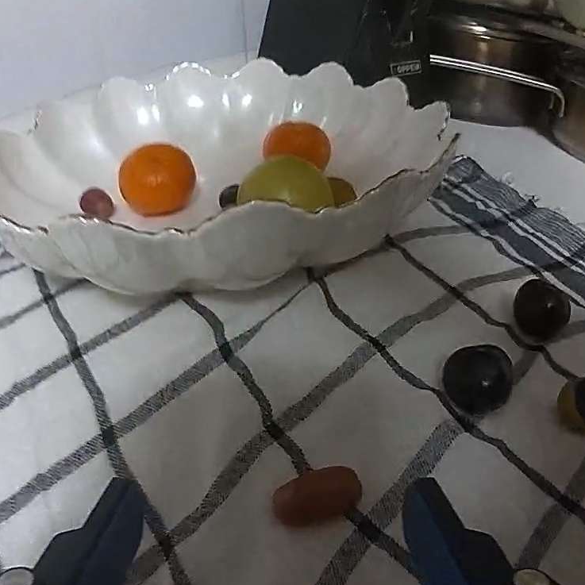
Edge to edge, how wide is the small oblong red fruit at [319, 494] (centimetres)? 1.7 cm.
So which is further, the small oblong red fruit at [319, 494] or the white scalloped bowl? The white scalloped bowl.
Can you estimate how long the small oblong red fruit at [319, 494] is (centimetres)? 2.9 cm.
